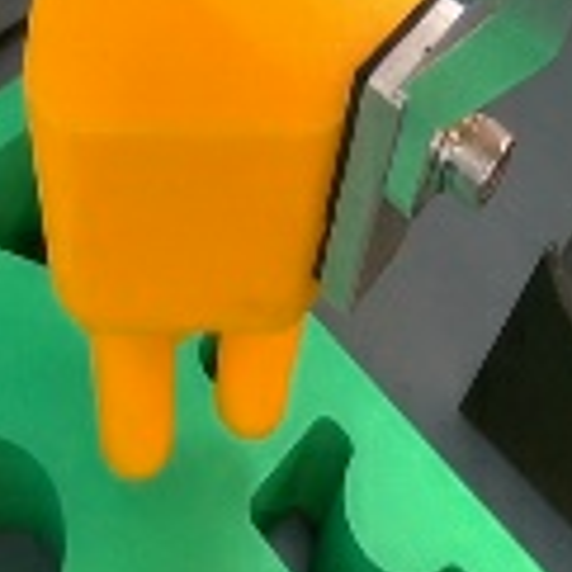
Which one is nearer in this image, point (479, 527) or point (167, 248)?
point (167, 248)

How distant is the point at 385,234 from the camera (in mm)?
127

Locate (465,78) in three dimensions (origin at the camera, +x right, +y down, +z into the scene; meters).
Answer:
(0.024, -0.022, 0.107)

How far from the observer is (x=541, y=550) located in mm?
289

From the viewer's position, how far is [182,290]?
130mm

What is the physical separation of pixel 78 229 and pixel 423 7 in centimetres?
6.1

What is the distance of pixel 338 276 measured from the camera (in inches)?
5.07

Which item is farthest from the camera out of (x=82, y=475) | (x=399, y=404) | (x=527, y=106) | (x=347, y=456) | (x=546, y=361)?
(x=527, y=106)

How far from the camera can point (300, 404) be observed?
9.41 inches

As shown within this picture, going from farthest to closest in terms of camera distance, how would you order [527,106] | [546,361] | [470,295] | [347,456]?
1. [527,106]
2. [470,295]
3. [546,361]
4. [347,456]

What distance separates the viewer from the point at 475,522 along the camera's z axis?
23.2 centimetres

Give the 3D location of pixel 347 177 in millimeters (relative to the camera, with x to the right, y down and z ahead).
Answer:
(9, -13, 119)

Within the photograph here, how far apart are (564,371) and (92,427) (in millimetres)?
160

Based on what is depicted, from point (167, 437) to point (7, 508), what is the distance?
0.316 feet

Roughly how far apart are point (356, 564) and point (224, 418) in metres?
0.07

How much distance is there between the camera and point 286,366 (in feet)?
0.57

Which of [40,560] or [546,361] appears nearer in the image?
[40,560]

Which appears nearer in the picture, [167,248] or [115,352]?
[167,248]

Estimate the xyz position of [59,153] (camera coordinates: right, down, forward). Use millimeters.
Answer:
(-35, -15, 111)

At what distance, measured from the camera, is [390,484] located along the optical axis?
0.23 meters

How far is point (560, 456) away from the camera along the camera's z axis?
28.6 cm

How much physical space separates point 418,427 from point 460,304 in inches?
2.13

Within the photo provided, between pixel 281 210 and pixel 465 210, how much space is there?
0.26 meters
